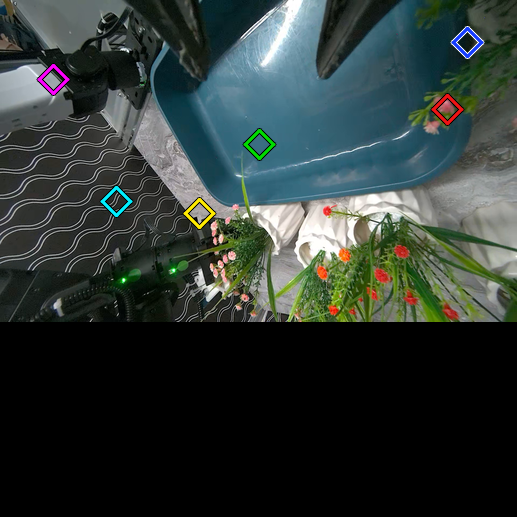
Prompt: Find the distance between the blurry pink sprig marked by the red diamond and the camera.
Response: 8.9cm

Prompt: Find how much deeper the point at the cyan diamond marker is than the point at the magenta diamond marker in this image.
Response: 26.2cm

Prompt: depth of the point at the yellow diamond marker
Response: 57.7cm

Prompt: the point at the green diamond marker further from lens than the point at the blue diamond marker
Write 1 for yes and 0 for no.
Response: 1

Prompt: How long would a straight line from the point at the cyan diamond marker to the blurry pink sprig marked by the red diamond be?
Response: 69.1cm

